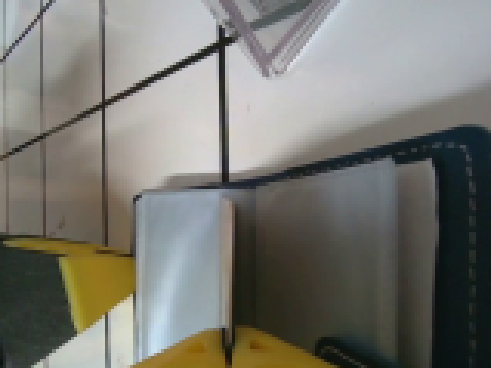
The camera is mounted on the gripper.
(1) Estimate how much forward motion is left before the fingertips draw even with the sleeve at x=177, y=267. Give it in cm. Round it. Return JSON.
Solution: {"value_cm": 5}
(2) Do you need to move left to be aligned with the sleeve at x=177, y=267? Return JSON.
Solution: {"value": true}
